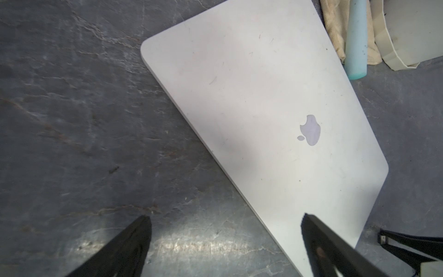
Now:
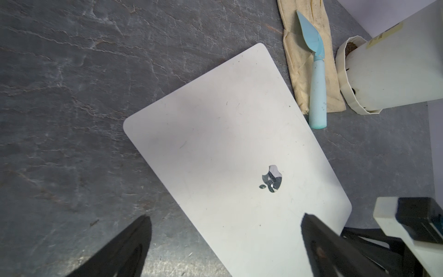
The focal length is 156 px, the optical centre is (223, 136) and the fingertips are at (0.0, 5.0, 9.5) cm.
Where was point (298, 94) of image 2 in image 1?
[333, 37]
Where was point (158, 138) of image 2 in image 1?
[183, 69]
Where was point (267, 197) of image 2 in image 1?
[306, 151]
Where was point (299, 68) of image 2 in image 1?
[335, 7]
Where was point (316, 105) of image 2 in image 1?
[355, 49]
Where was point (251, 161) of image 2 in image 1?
[288, 107]
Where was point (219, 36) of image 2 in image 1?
out of view
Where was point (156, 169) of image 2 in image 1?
[182, 107]
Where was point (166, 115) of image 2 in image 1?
[191, 42]
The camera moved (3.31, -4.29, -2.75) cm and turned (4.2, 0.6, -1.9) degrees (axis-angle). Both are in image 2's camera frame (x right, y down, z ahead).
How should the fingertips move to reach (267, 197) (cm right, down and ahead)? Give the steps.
Same point in image 1: (306, 151)
Lens distortion: small
With the camera's turn undone = (306, 151) rotated by (-4.2, -0.6, 1.9) degrees = (304, 165)
Parallax in x = 304 − 267 = 37 px
Pixels from centre = 304 − 223 = 81 px
Depth = (focal length × move right − pixels from centre × move ahead) ÷ parallax = (156 × 3.31 − 81 × (-2.75)) ÷ 37 = (516.36 − (-222.75)) ÷ 37 = 739.11 ÷ 37 = 20.0 cm
Right of the camera ≈ 5.6 cm
Down from the camera ≈ 7.4 cm
Offset = (right, down, depth) − fingertips = (5.6, 7.4, 20.0) − (0.0, 5.0, 9.5) = (5.6, 2.4, 10.5) cm
Would the fingertips close on that exact spot? no
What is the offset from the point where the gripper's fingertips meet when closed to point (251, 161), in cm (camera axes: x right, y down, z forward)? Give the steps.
Same point in image 1: (288, 107)
Lens distortion: small, but non-square pixels can throw off triangulation
Estimated depth ≈ 19.9 cm
Right of the camera ≈ 3.6 cm
Down from the camera ≈ 3.0 cm
Offset = (right, down, depth) − fingertips = (3.6, 3.0, 19.9) − (0.0, 5.0, 9.5) = (3.6, -2.0, 10.4) cm
Would the fingertips close on that exact spot? no
